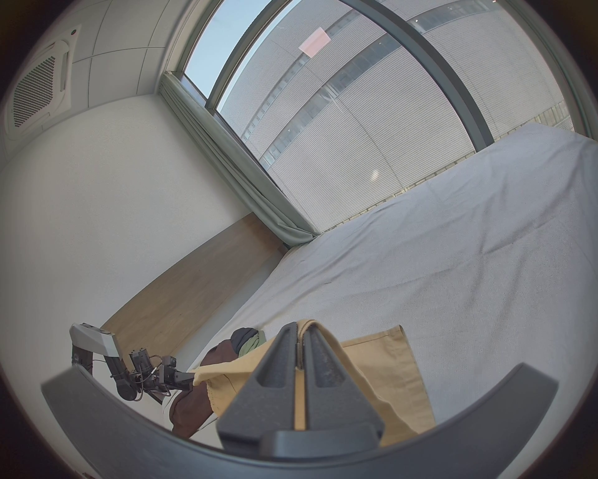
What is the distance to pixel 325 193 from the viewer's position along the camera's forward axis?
44.70 inches

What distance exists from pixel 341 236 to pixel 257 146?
100.0 centimetres

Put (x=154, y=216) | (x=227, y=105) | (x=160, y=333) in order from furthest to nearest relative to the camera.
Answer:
(x=227, y=105) → (x=154, y=216) → (x=160, y=333)

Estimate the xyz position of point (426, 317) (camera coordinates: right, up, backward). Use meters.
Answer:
(0.231, -0.139, -0.226)

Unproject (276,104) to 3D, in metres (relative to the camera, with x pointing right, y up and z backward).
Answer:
(-0.158, 0.977, -0.950)

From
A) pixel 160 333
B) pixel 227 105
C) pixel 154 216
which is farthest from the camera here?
pixel 227 105

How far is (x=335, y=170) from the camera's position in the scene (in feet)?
3.352

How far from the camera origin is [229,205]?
4.140 feet

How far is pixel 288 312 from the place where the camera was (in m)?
0.559

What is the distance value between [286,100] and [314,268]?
112.7cm

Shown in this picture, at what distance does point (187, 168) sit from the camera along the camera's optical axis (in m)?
1.105

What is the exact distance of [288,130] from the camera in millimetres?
1023

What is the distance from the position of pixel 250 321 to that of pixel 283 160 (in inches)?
43.24

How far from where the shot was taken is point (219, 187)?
125.3cm

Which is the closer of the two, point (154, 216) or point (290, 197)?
point (154, 216)

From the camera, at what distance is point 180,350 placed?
25.85 inches

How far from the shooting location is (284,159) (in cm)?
114.8

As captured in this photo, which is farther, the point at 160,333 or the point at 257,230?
the point at 257,230

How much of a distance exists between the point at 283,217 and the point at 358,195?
22.56 inches

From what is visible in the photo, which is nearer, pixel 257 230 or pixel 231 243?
pixel 231 243

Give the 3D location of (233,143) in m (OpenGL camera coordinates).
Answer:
(-0.503, 0.746, -1.091)

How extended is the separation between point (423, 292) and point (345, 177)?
91.2 centimetres

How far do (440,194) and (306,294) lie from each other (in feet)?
2.168
